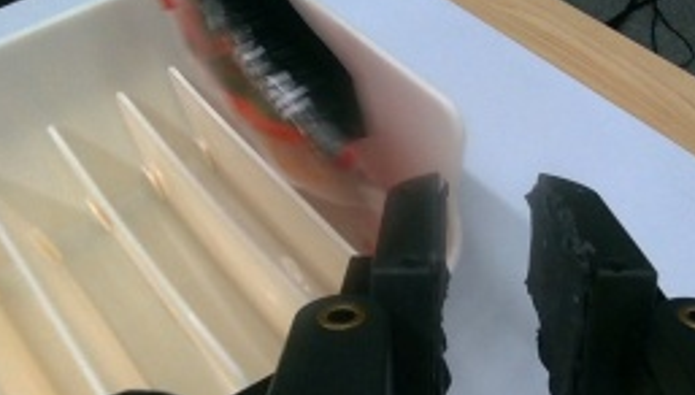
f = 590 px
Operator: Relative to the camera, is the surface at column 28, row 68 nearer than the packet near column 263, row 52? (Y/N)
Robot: N
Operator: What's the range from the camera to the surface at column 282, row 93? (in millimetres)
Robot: 142 mm
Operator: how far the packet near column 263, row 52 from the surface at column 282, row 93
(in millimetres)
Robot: 10 mm
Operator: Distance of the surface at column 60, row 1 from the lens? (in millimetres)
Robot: 369 mm
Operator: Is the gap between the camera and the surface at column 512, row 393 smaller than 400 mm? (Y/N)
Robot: Y
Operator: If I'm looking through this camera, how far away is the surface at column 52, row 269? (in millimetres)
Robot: 249 mm
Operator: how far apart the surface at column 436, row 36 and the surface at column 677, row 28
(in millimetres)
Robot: 1232 mm
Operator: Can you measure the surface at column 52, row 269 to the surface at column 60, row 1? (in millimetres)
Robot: 193 mm
